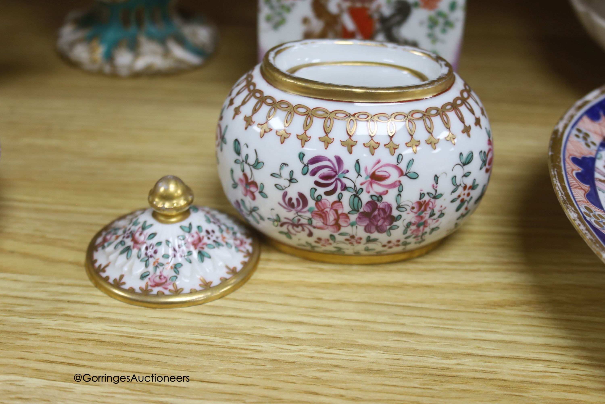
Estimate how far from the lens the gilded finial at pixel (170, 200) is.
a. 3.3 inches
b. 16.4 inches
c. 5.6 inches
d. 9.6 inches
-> b.
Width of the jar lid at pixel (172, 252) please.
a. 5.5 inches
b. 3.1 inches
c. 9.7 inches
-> b.
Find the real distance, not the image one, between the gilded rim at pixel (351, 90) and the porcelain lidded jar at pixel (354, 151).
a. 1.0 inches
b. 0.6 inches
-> a.
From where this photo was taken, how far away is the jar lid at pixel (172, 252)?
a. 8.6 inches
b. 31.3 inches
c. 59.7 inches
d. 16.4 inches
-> d.
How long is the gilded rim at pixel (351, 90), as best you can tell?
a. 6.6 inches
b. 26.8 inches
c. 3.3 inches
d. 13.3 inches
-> c.
